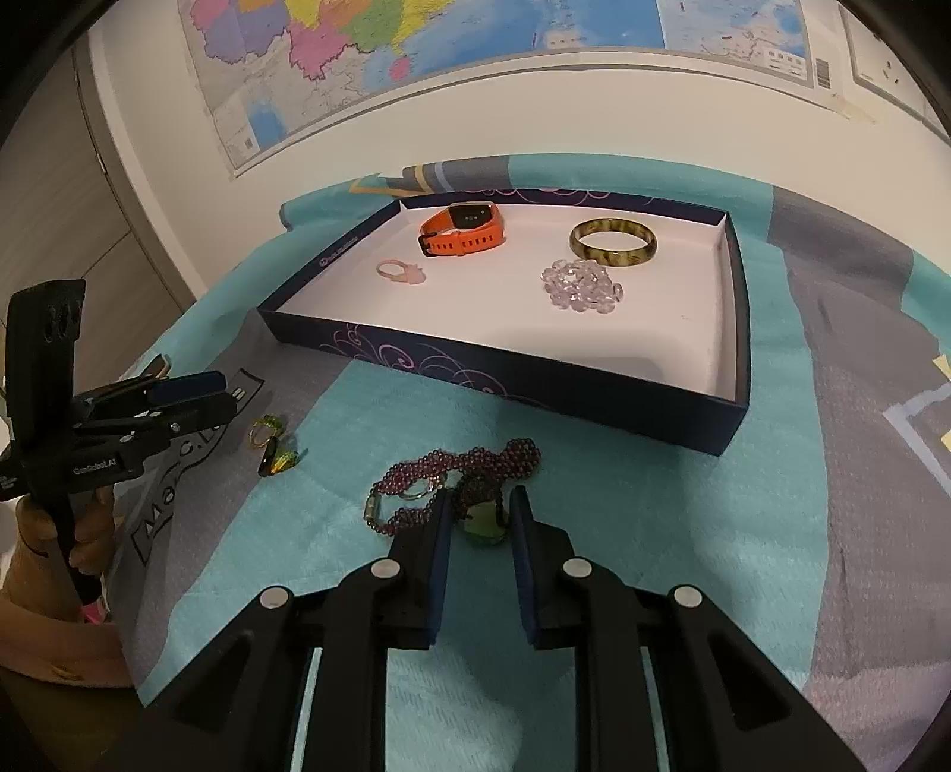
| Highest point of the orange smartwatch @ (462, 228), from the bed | 2cm |
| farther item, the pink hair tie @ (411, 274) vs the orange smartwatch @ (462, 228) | The orange smartwatch |
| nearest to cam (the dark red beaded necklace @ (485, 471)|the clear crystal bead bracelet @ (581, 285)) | The dark red beaded necklace |
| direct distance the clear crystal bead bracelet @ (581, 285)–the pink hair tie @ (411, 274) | 12cm |
